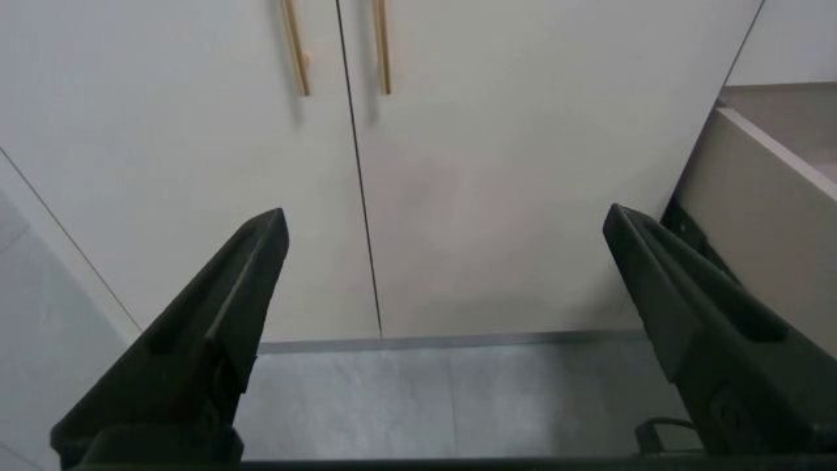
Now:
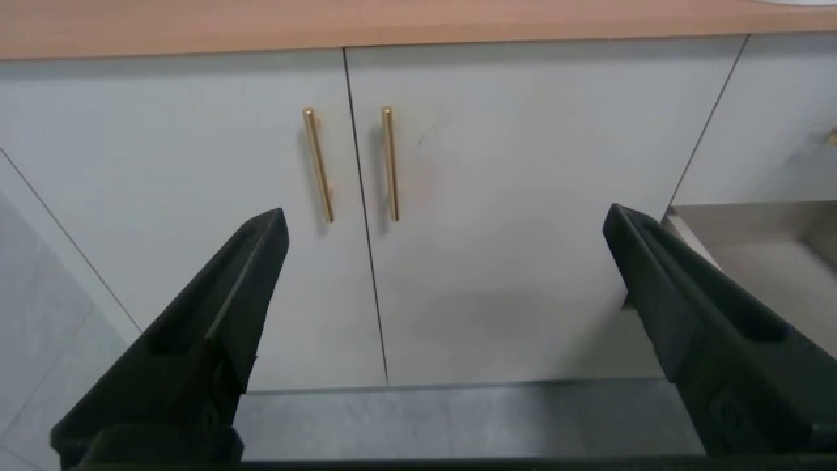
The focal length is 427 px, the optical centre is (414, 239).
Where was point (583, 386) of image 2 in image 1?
[602, 345]
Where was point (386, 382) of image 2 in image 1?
[379, 334]
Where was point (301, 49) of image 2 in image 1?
out of view
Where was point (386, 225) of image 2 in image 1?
[375, 111]
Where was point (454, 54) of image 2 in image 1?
out of view
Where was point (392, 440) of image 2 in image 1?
[388, 402]
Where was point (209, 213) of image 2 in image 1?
[159, 92]
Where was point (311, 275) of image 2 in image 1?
[288, 184]
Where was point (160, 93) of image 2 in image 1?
out of view
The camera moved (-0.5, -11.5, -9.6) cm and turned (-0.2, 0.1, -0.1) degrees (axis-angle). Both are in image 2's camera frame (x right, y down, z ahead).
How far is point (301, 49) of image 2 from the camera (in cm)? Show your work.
Same point in image 1: out of view, so can't triangulate
Depth by eye ≈ 37.6 cm
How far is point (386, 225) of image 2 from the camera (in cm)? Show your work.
Same point in image 1: (375, 111)
Lens distortion: small
Corrected for the turn = (375, 111) rotated by (0.2, -0.1, 0.1) degrees = (374, 109)
Disparity in y = 109 − 225 = -116 px
Pixels from centre = 109 − 239 = -130 px
Depth = (focal length × move down − pixels from centre × move ahead) / disparity = (427 × (-11.5) − (-130) × (-9.6)) / (-116) = (-4910.5 − 1248) / (-116) = -6158.5 / (-116) = 53.1 cm
